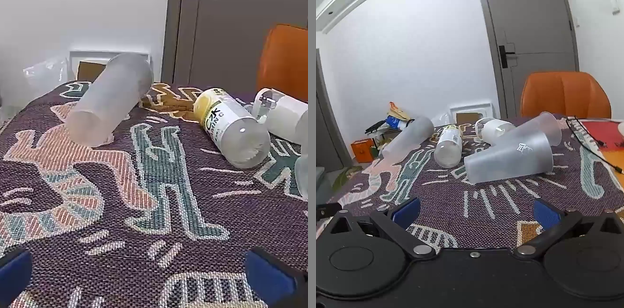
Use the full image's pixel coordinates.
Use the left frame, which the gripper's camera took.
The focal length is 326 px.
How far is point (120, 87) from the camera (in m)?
0.438
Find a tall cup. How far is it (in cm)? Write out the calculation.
Position in the image: (110, 100)
Endpoints: (91, 84), (128, 114)
Apparent size = √((128 − 91)² + (114 − 84)²) = 48 px
Physical size ≈ 6.6 cm
Depth = focal length × physical size ÷ apparent size = 326 × 6.6 ÷ 48 = 44.8 cm
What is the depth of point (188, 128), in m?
0.448
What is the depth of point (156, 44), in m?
1.650
